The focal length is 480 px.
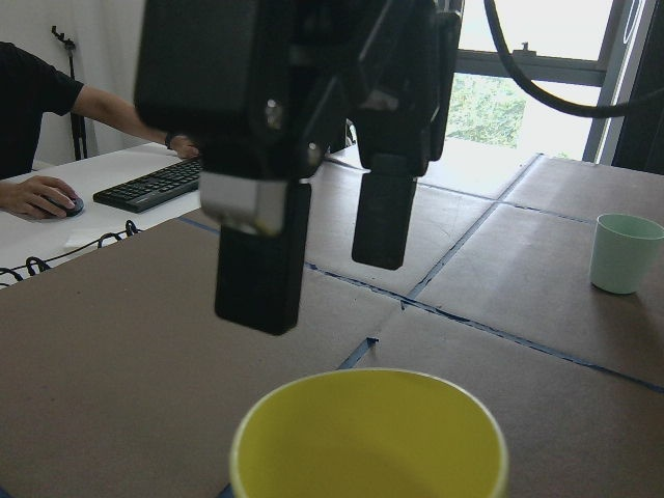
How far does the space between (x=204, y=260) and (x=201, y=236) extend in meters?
0.079

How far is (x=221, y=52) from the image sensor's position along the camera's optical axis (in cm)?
11.4

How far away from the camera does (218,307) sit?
168mm

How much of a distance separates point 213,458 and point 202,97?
12.76 inches

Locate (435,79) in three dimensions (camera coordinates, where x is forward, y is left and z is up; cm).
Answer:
(18.6, -4.0, 6.6)

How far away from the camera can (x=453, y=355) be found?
1.599 ft

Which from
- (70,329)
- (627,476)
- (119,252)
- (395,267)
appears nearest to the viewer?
(395,267)

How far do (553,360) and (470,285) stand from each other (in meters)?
0.150

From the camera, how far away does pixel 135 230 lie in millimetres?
767

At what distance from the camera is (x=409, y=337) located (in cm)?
50.9

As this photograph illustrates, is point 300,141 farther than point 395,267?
No

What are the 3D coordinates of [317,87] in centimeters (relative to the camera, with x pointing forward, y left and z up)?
(13.6, 0.4, 4.6)

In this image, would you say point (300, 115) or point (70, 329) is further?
point (70, 329)

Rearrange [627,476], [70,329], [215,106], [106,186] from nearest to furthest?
1. [215,106]
2. [627,476]
3. [70,329]
4. [106,186]

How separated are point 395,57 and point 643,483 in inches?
14.64

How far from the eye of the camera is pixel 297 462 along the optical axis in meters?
0.182

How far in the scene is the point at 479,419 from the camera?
19.5 centimetres

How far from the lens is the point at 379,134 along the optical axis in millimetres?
206

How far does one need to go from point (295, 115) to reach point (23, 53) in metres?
1.446

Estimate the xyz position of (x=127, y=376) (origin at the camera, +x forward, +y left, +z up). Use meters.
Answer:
(0.444, 0.189, -0.114)

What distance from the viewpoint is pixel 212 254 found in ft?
2.166

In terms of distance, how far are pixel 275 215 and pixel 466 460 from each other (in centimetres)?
12.4
